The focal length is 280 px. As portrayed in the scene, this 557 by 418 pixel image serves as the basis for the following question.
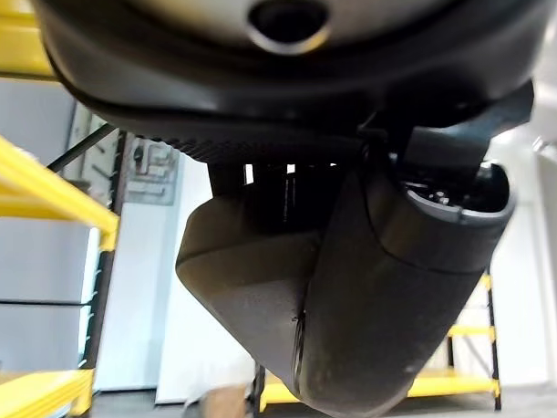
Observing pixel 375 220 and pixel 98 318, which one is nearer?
pixel 375 220

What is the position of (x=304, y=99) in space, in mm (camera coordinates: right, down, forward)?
(5, -20, 52)

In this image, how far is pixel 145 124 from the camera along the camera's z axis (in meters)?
0.061

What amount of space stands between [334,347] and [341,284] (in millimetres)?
22

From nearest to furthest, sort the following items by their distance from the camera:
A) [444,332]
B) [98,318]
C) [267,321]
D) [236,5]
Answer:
[236,5], [444,332], [267,321], [98,318]

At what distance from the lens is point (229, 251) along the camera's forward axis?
3.26 inches

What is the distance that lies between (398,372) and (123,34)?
0.326 feet

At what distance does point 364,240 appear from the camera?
0.194 ft

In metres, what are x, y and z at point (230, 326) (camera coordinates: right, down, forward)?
(-0.018, 0.043, 0.099)

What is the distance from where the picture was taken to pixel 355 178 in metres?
0.061

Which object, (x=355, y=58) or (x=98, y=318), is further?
(x=98, y=318)

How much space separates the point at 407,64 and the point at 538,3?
0.066ft

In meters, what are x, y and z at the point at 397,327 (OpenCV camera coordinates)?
(0.029, 0.029, 0.065)

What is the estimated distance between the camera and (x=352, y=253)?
0.205ft

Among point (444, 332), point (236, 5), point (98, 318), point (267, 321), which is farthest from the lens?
point (98, 318)

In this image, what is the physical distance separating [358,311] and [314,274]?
1.6 cm

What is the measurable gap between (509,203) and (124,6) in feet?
0.257

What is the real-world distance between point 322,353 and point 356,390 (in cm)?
1.6

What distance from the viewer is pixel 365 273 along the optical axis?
61mm

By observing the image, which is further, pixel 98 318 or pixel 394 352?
pixel 98 318

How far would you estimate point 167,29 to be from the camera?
51 mm

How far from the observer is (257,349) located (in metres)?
0.103

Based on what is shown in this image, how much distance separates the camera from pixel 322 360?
3.15 inches
